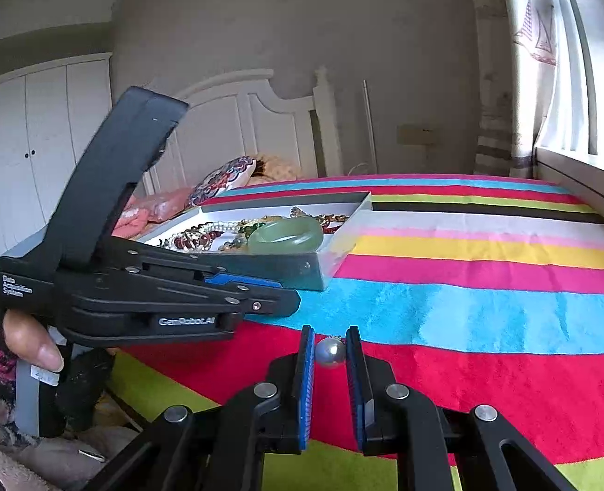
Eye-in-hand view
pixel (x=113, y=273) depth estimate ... 9.9 cm
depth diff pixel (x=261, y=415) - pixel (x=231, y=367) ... -8.9 cm
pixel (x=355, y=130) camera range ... 121.8 cm
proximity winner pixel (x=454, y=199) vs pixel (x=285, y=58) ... pixel (x=454, y=199)
